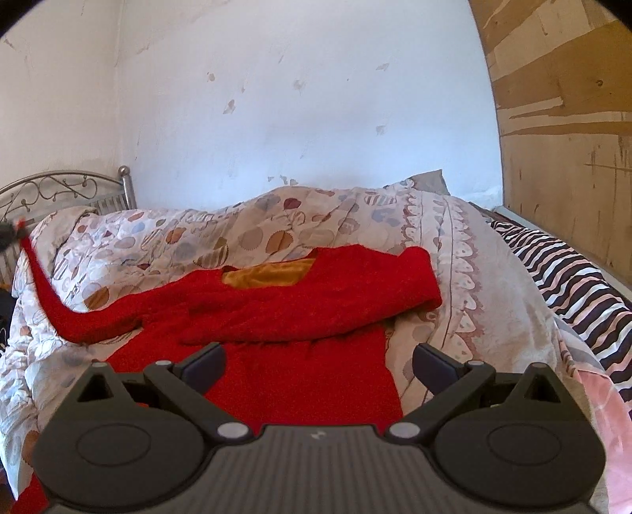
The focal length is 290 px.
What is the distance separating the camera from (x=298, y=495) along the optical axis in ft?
0.125

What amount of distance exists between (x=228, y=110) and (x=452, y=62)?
124.0 cm

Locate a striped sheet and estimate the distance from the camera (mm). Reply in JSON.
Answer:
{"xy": [565, 269], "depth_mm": 393}

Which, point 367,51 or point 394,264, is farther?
point 367,51

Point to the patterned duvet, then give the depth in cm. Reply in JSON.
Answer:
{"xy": [277, 225], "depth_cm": 64.0}

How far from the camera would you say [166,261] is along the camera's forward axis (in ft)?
2.104

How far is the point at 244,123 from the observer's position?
144.2 cm

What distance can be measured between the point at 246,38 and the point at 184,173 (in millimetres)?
922

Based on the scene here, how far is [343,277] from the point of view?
1.415 feet

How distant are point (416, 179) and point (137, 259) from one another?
1067 millimetres

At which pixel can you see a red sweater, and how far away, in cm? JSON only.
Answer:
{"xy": [300, 356], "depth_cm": 29.2}

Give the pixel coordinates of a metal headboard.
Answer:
[67, 190]

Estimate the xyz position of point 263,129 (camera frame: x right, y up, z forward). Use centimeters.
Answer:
(-30.8, 78.5, 143.6)

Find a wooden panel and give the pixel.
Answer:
[561, 131]

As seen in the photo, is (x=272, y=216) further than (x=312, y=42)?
No

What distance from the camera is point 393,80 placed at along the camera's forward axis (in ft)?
3.923

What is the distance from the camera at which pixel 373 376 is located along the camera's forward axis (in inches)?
9.64

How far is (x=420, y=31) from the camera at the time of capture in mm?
1041

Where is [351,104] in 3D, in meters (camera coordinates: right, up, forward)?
(0.159, 0.853, 1.292)

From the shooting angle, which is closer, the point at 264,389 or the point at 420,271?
the point at 264,389

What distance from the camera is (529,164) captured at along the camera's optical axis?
2.963 ft

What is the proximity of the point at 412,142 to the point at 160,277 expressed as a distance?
4.148ft
